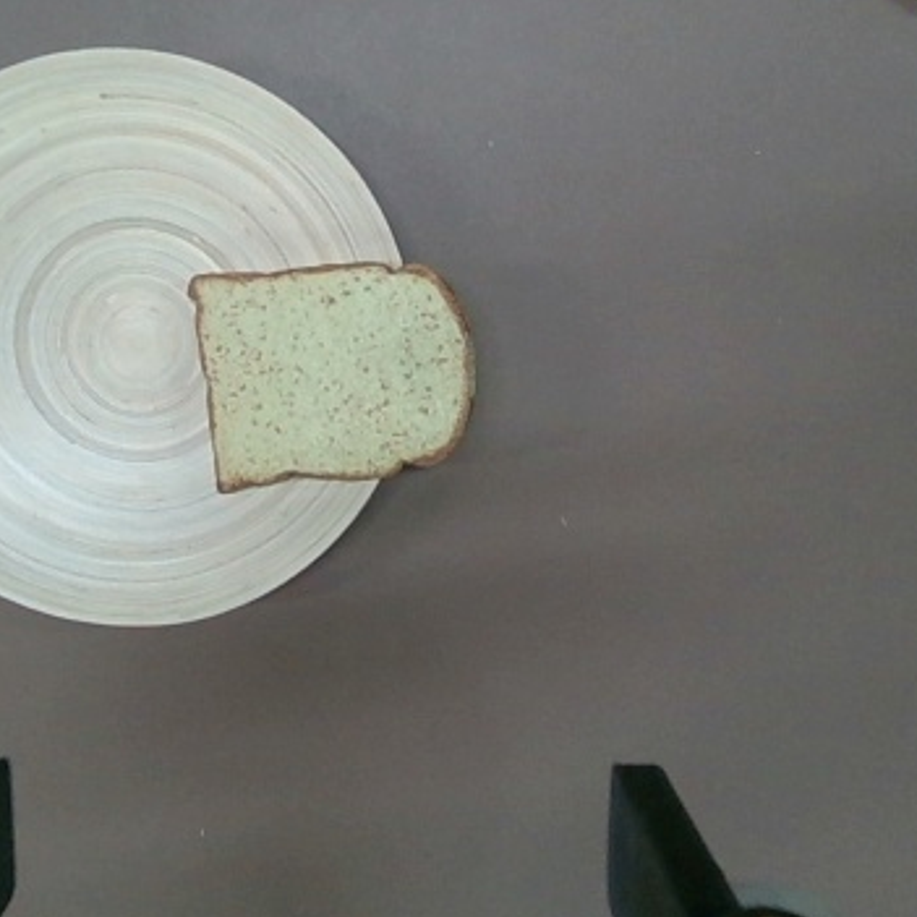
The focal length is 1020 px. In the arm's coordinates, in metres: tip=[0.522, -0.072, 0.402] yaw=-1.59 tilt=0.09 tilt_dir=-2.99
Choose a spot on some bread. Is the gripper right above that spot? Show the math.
Bread: pixel (338, 369)
Where the gripper would land: (347, 400)
Offset right in the image ~ -0.004 m
Offset up in the image ~ 0.016 m
Image right, in the arm's axes = (cos(yaw), sin(yaw)) = (cos(-1.59), sin(-1.59)) = (-0.019, -1.000)
Image up, in the arm's axes = (-sin(yaw), cos(yaw)) = (1.000, -0.019)
Move = offset right * image right + offset up * image up = -0.004 * (-0.019, -1.000) + 0.016 * (1.000, -0.019) = (0.016, 0.004) m
Target = tip + move = (0.522, -0.072) + (0.016, 0.004) = (0.538, -0.068) m
Distance to move = sqrt(0.016**2 + 0.004**2) = 0.016 m
Lined up (within 0.02 m)? 0.016 < 0.02, so yes
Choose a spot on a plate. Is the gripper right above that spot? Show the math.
Plate: pixel (19, 377)
Where the gripper would land: (347, 400)
Offset right in the image ~ -0.179 m
Offset up in the image ~ 0.011 m
Image right, in the arm's axes = (cos(yaw), sin(yaw)) = (cos(-1.59), sin(-1.59)) = (-0.019, -1.000)
Image up, in the arm's axes = (-sin(yaw), cos(yaw)) = (1.000, -0.019)
Move = offset right * image right + offset up * image up = -0.179 * (-0.019, -1.000) + 0.011 * (1.000, -0.019) = (0.014, 0.179) m
Target = tip + move = (0.522, -0.072) + (0.014, 0.179) = (0.536, 0.107) m
Distance to move = sqrt(0.014**2 + 0.179**2) = 0.180 m
Lined up (within 0.02 m)? 0.180 >= 0.02, so no
